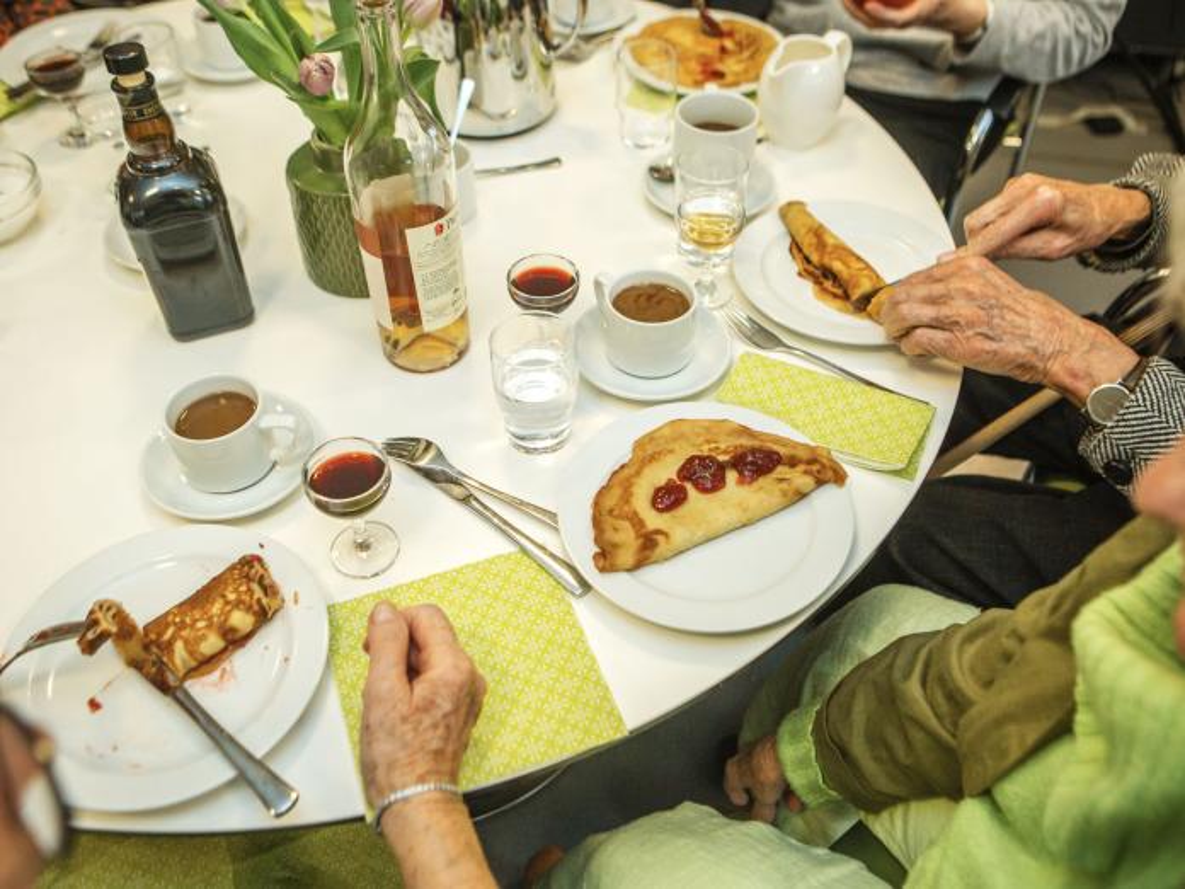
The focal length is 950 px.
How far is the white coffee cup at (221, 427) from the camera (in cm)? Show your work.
Edges: (163, 429), (296, 429)
Real size across the view ≈ 15.7 cm
Size in the image = 296 - 163 = 133 px
Depth = focal length · real size / size in the image = 950 · 15.7 / 133 = 112.1 cm
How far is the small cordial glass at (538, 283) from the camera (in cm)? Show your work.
Edges: (506, 282), (580, 282)
Real size across the view ≈ 10.8 cm
Size in the image = 580 - 506 = 74 px
Depth = focal length · real size / size in the image = 950 · 10.8 / 74 = 138.6 cm
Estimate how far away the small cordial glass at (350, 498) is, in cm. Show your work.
Edges: (342, 437), (359, 579)
Real size across the view ≈ 16.5 cm
Size in the image = √((359 - 342)² + (579 - 437)²) = 143 px
Depth = focal length · real size / size in the image = 950 · 16.5 / 143 = 109.6 cm
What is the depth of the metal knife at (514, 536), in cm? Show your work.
Edges: (422, 467), (584, 596)
Real size across the view ≈ 23.8 cm
Size in the image = √((584 - 422)² + (596 - 467)²) = 207 px
Depth = focal length · real size / size in the image = 950 · 23.8 / 207 = 109.2 cm
